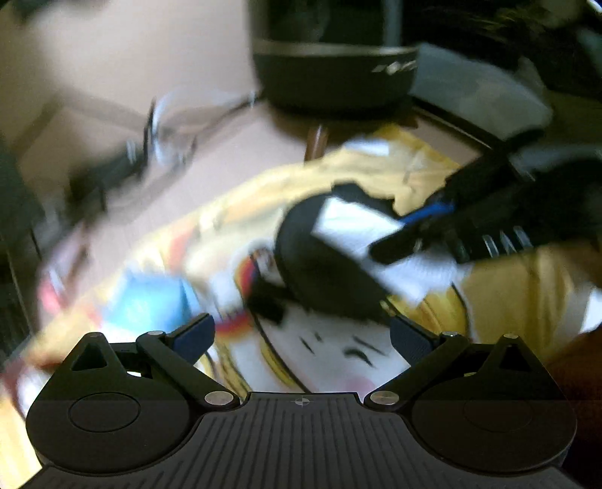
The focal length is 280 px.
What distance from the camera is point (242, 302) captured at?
0.220 m

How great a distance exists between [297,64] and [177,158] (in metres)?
0.215

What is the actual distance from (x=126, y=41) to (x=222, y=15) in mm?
143

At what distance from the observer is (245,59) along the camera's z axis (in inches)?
14.45

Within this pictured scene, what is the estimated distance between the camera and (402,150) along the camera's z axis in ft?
1.105

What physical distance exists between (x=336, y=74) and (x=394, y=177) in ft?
0.428

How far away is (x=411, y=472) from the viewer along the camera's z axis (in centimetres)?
3.3

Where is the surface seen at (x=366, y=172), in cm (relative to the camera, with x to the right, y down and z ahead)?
(7.3, -8.6, 30.7)

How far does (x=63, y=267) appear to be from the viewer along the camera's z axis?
22.3 cm

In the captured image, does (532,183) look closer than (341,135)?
Yes

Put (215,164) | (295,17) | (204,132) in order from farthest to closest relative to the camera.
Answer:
(204,132) > (215,164) > (295,17)

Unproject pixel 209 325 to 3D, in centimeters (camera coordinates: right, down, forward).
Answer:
(-4.6, 3.9, 13.3)

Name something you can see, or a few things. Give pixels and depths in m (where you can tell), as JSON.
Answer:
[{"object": "black container", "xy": [323, 271]}, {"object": "yellow cloth", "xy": [500, 301], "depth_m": 0.202}]

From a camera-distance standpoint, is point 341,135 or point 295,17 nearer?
point 295,17

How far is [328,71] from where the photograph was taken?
229 mm

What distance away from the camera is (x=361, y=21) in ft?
0.662

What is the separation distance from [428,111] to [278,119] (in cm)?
23.8

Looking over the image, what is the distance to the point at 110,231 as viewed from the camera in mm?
281
